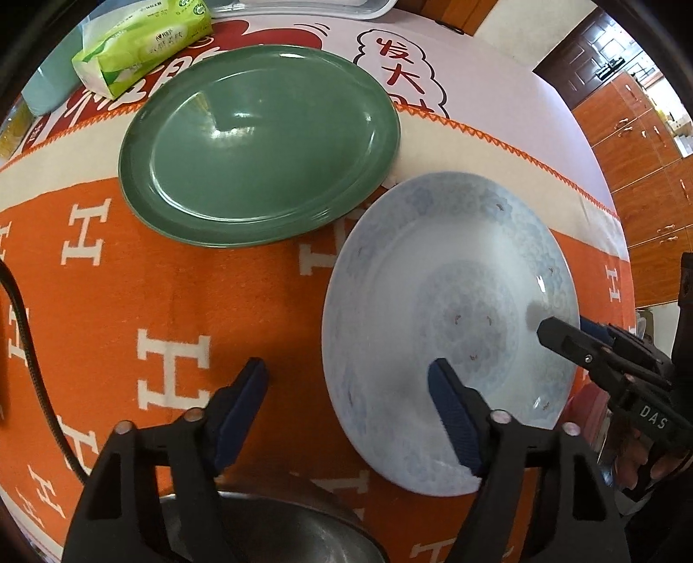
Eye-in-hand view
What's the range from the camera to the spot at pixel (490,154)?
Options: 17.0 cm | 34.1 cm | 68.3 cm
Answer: 17.0 cm
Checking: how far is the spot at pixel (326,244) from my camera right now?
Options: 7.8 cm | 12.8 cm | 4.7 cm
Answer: 12.8 cm
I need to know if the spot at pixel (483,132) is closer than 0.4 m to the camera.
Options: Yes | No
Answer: Yes
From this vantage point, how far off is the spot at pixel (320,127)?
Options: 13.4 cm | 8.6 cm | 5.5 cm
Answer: 13.4 cm
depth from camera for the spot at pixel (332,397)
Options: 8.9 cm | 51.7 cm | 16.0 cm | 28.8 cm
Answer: 8.9 cm
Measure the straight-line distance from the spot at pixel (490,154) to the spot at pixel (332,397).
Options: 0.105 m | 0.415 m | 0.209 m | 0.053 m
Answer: 0.209 m
